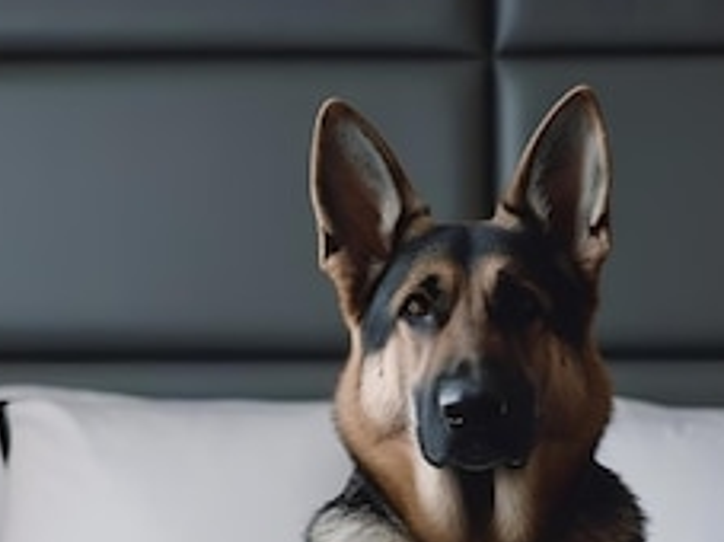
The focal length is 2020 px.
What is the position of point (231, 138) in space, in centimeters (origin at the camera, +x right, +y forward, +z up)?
(-22, 337, 22)

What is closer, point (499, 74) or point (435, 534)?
point (435, 534)

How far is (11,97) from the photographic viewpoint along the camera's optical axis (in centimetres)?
342

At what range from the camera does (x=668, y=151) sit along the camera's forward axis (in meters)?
3.33

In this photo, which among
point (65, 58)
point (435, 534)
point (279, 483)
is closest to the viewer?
point (435, 534)

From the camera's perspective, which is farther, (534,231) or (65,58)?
(65,58)

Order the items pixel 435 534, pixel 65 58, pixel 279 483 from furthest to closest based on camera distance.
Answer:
pixel 65 58 → pixel 279 483 → pixel 435 534

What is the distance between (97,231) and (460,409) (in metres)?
1.64

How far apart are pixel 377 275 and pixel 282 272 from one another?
1266 millimetres

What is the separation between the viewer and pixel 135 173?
3.39 m

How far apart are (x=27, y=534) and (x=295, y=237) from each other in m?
0.70

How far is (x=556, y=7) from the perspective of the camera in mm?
3370

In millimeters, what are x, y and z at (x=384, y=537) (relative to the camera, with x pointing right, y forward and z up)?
(22, 1995, -264)

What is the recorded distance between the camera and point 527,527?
1.98 m

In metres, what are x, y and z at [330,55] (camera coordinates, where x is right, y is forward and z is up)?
(-0.05, 3.41, 0.36)

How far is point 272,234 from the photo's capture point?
132 inches

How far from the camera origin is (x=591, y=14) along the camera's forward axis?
132 inches

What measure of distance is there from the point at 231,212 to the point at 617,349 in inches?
26.7

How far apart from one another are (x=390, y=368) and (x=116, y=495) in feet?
3.25

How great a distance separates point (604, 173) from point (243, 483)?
3.41 feet

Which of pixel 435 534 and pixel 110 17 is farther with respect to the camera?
pixel 110 17

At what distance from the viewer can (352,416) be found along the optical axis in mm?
2076

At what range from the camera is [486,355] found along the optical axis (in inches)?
74.3
